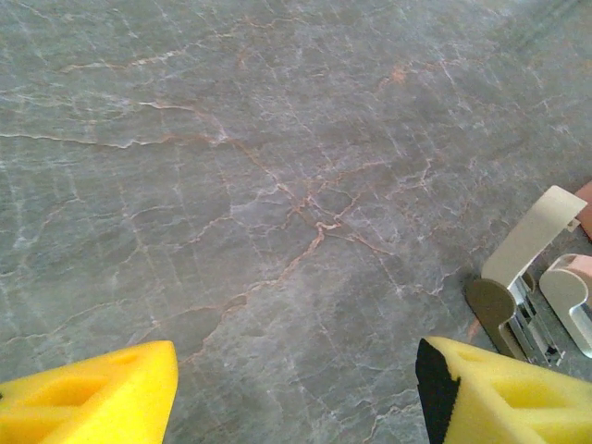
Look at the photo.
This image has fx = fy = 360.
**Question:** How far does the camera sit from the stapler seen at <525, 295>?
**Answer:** 20.1 cm

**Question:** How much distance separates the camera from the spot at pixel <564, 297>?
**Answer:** 23.0 cm

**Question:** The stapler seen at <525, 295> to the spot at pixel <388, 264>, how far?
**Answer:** 8.1 cm

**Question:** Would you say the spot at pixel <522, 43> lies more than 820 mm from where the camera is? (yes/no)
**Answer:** No

